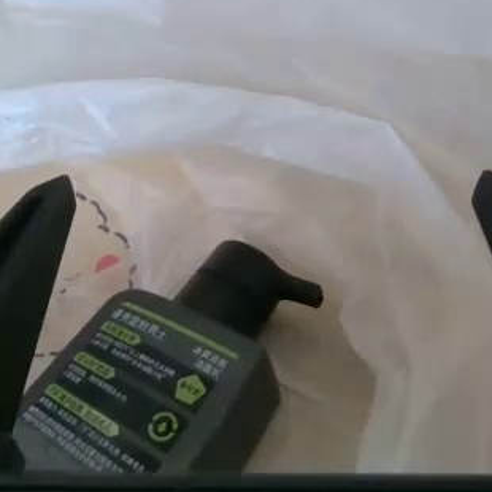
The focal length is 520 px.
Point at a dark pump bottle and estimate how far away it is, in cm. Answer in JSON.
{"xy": [151, 400], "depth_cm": 15.4}
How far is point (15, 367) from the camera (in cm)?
8.6
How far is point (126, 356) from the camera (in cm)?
16.6
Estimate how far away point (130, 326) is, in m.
0.174
